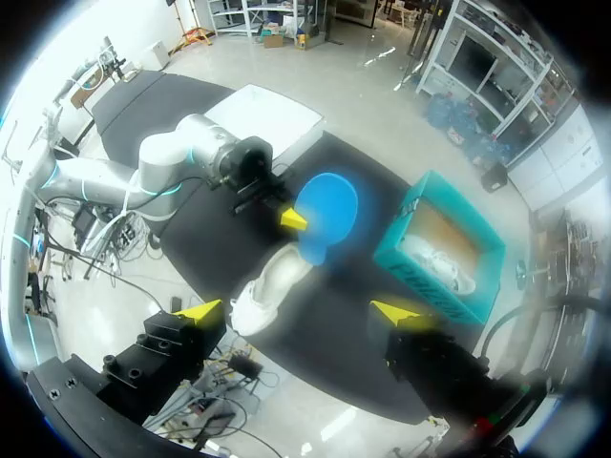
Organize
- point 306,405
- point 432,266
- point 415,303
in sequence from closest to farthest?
point 432,266, point 415,303, point 306,405

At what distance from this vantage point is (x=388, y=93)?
72.87 inches

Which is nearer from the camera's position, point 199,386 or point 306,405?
point 199,386

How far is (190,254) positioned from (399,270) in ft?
2.014

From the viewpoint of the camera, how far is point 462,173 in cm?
154.0

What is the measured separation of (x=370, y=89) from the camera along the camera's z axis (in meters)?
1.864

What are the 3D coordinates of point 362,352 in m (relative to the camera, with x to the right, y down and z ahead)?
(0.181, 0.347, 0.484)

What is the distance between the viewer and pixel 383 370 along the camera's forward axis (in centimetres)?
46.3

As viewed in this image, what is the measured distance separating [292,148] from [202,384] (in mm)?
1377

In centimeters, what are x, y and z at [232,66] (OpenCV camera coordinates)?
(-98.4, -243.8, 210.7)

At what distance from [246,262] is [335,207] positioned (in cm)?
37.9

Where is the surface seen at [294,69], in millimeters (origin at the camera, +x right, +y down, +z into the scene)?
(-61, -2115, 2000)

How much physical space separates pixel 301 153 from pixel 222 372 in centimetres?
129.6

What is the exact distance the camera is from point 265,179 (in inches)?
12.76

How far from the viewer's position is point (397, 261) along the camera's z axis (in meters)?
0.454

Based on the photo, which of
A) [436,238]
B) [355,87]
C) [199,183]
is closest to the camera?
[436,238]

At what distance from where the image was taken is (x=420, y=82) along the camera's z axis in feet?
5.524

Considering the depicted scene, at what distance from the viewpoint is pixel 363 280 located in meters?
0.540

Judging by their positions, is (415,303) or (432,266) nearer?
(432,266)

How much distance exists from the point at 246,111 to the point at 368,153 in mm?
1284

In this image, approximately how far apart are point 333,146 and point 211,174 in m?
0.467

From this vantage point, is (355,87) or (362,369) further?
(355,87)

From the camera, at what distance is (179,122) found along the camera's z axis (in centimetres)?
72.9
